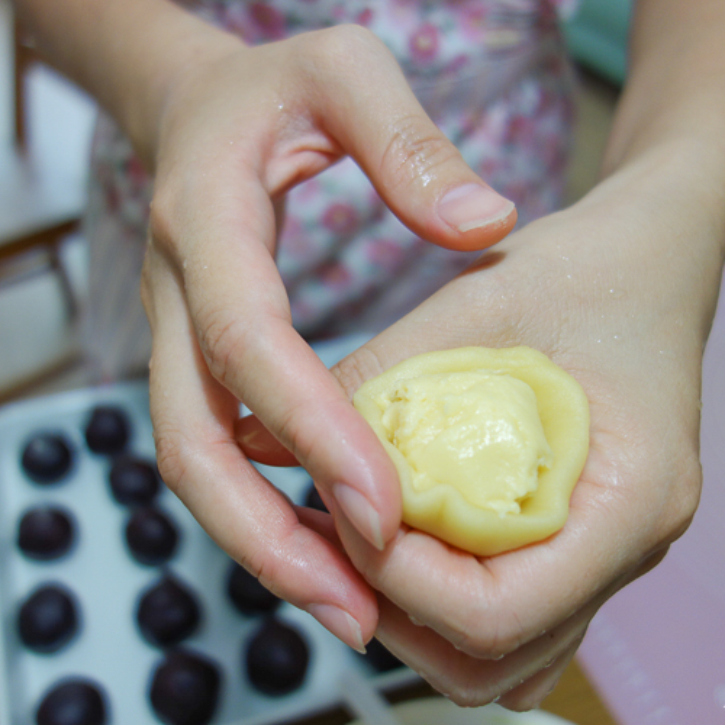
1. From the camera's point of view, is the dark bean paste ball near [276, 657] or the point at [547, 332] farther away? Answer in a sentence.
Between the dark bean paste ball near [276, 657] and the point at [547, 332], the one that lies farther from the camera is the dark bean paste ball near [276, 657].
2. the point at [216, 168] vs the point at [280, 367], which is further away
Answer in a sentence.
Between the point at [216, 168] and the point at [280, 367], the one lying at greater depth is the point at [216, 168].
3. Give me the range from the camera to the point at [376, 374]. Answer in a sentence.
The z-distance from the camera to the point at [376, 374] is 27.3 cm.
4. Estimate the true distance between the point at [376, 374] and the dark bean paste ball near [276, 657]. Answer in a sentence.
The straight-line distance between the point at [376, 374] and the dark bean paste ball near [276, 657] is 15.3 cm.
